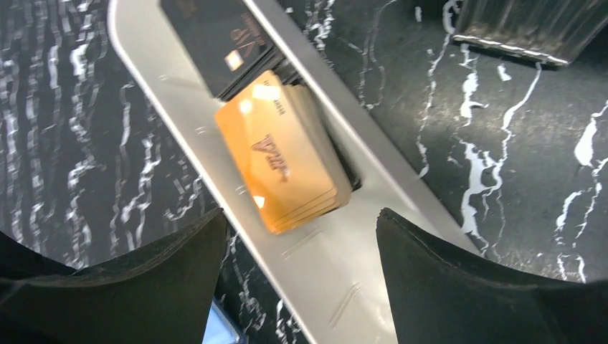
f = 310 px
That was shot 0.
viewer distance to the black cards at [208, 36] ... 205 mm
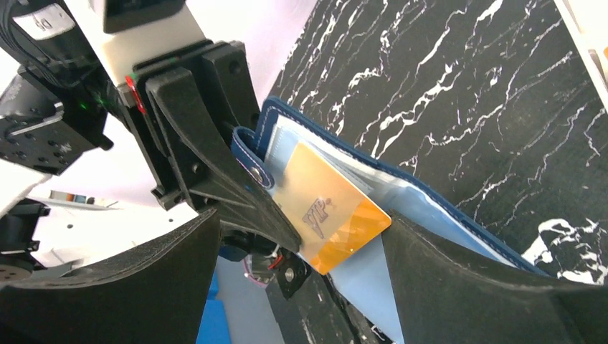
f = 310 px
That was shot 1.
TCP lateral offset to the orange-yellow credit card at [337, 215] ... 24 mm right
